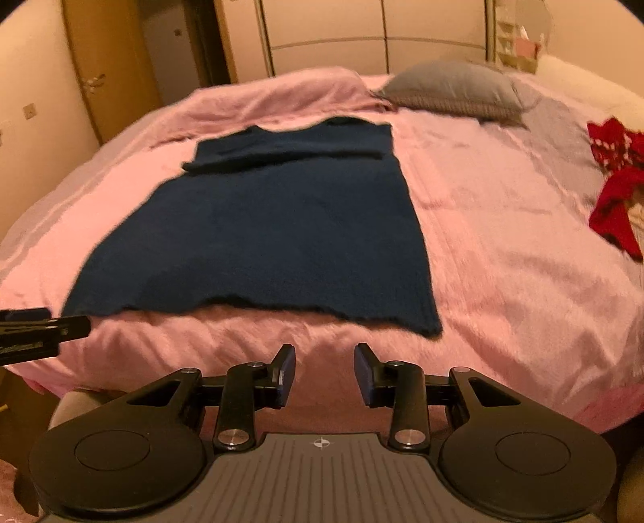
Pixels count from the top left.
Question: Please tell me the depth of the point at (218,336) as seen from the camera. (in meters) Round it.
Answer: Around 0.24 m.

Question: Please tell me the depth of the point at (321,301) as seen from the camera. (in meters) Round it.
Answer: Around 0.25 m.

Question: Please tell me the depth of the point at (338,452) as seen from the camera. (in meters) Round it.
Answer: Around 0.05 m.

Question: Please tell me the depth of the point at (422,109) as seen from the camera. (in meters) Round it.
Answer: Around 0.69 m.

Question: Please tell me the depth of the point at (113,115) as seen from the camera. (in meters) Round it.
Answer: Around 1.37 m.

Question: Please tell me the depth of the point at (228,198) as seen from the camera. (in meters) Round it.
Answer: Around 0.40 m.

